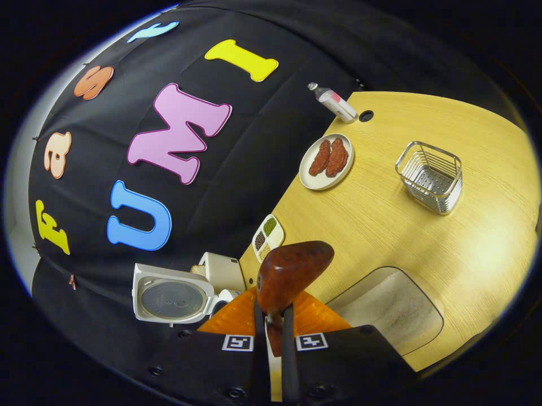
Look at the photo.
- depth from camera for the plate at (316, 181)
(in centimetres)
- 53 centimetres
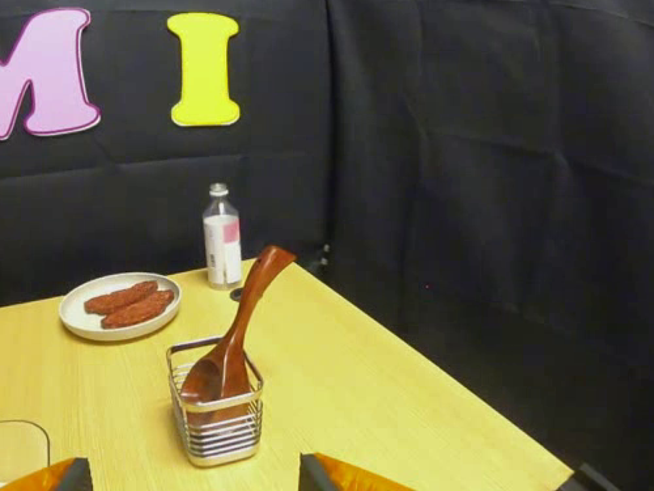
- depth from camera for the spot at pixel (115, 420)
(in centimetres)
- 37 centimetres
